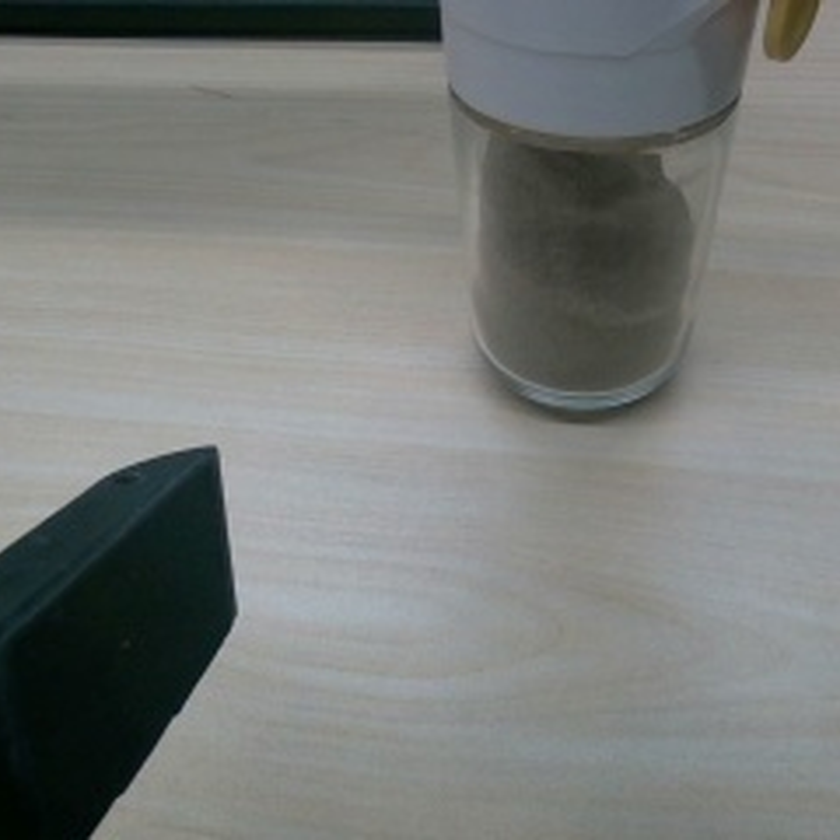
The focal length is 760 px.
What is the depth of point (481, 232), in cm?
15.6
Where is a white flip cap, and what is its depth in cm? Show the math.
Location: (579, 68)
Endpoints: (449, 70), (743, 70)
Size in the image = 743 − 449 = 294 px
True size ≈ 5.0 cm
Depth = focal length × true size ÷ size in the image = 760 × 5.0 ÷ 294 = 12.9 cm
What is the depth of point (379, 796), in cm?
12.8
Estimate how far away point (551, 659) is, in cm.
14.3
